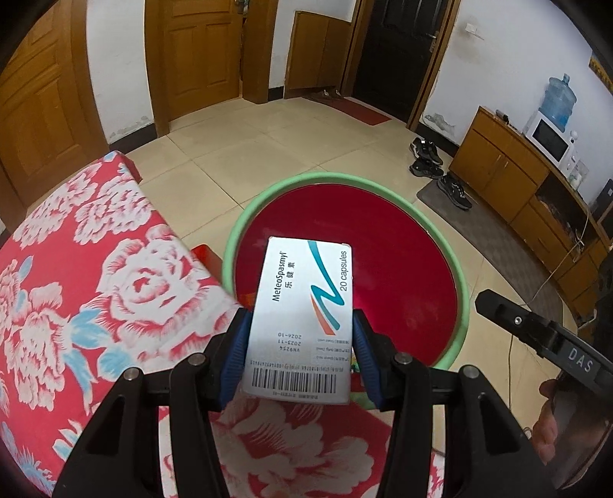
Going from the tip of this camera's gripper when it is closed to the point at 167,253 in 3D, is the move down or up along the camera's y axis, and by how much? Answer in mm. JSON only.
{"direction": "up", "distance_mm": 35}

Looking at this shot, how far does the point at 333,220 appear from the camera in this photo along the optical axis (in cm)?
31.2

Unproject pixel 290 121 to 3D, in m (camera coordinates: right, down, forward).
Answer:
(-0.092, -0.962, 1.523)

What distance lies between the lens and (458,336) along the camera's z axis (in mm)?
165

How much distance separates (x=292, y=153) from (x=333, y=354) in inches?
51.47

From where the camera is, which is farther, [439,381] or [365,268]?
[365,268]

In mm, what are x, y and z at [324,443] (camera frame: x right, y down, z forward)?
(12, 106, 99)

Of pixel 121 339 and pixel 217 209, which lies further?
pixel 217 209

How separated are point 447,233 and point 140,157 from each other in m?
1.827

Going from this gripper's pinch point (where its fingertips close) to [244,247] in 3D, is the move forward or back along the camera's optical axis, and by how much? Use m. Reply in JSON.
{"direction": "forward", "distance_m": 0.093}

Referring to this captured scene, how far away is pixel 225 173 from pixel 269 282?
1114 mm

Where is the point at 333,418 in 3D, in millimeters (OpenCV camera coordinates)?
(17, 93, 109)

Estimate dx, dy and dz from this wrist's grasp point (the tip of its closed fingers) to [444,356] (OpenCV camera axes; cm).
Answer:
(11.6, 4.9, 2.3)

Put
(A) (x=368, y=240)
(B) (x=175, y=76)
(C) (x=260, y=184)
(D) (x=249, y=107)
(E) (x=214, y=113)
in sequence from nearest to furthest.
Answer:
(A) (x=368, y=240) < (C) (x=260, y=184) < (B) (x=175, y=76) < (E) (x=214, y=113) < (D) (x=249, y=107)

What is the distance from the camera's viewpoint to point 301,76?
1.715 m

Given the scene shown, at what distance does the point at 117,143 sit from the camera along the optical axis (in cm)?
103.6

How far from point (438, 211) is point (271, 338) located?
1.288m

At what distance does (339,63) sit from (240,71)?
1.010 metres

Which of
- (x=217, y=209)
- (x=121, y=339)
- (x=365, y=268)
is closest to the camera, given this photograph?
(x=121, y=339)

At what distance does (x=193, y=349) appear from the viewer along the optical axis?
0.402 ft

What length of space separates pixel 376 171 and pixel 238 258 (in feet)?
4.096

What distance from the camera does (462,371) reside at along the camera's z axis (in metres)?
0.063

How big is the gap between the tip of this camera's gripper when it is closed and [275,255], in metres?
0.037

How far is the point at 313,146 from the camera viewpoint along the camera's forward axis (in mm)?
1333

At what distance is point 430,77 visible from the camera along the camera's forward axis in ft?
4.559

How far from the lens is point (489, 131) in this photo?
0.961 metres

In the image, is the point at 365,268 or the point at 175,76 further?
the point at 175,76
